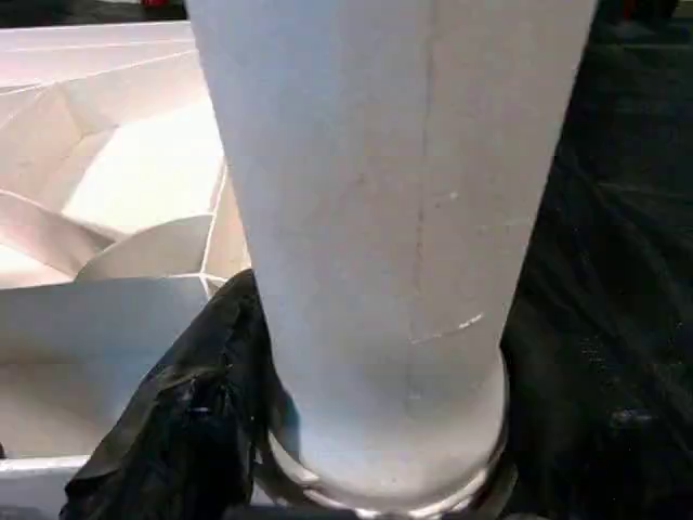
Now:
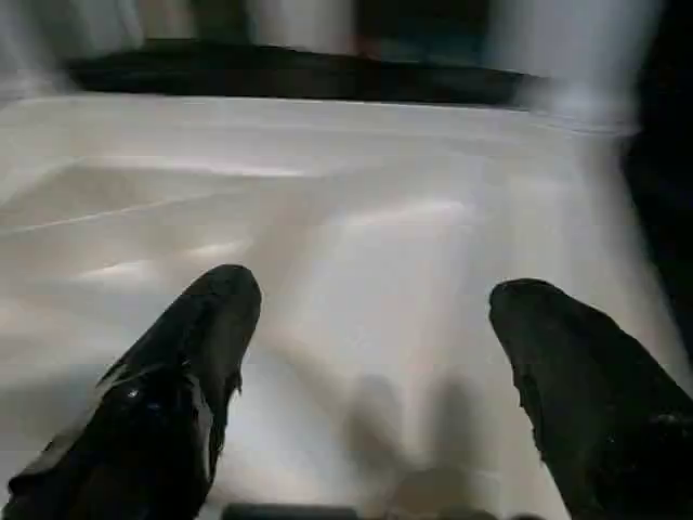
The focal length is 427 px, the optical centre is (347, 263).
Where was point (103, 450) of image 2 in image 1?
on the gripper
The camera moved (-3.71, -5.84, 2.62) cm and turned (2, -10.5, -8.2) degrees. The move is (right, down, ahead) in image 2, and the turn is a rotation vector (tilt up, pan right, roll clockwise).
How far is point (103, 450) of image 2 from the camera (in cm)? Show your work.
In image 1: it moves with the camera, so can't triangulate
Depth by eye ≈ 4.9 cm
